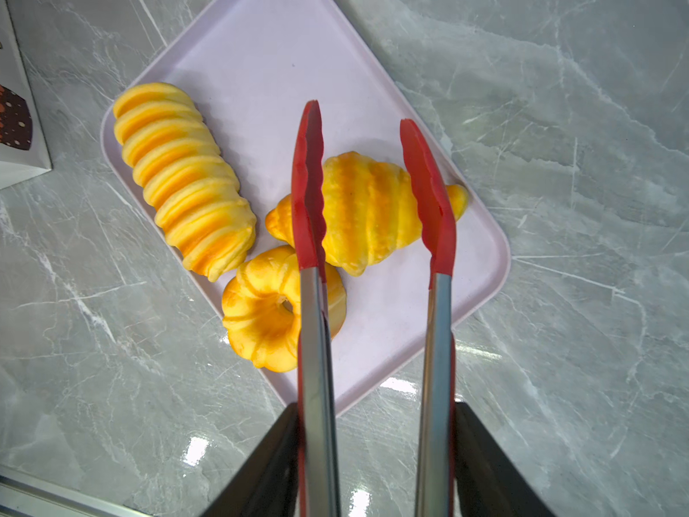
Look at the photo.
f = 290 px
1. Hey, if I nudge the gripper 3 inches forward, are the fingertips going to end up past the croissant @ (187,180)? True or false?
false
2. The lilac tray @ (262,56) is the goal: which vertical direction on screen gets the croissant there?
up
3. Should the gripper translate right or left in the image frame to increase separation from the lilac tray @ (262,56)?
right
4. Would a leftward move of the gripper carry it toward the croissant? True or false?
true
